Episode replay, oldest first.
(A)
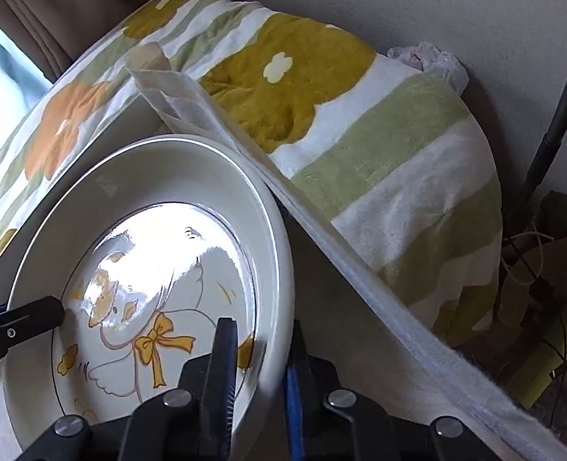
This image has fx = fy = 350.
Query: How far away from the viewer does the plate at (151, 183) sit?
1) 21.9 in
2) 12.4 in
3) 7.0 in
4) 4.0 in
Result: 3)
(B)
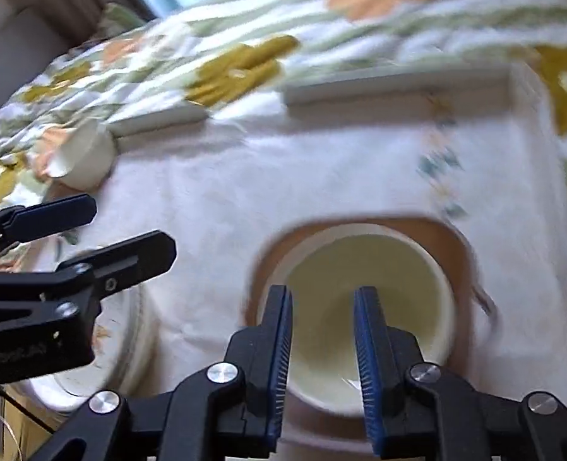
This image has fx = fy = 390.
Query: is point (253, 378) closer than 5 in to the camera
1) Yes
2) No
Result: 1)
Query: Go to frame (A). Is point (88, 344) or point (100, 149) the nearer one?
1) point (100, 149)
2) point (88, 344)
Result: 2)
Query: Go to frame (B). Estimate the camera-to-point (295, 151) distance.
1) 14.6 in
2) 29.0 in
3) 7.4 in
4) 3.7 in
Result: 1)
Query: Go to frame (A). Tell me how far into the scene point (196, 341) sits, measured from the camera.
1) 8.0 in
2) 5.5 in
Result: 2)
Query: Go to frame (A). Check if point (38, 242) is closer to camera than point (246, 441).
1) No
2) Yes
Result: 1)
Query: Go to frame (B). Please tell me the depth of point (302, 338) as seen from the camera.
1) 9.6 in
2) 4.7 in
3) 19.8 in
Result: 1)
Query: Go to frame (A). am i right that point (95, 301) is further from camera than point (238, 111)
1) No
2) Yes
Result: 1)
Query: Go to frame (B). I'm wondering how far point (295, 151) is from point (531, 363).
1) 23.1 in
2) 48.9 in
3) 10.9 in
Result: 3)
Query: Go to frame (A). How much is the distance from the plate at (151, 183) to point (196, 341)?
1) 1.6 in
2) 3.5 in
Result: 2)
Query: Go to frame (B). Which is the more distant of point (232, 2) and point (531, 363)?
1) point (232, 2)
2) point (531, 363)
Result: 1)
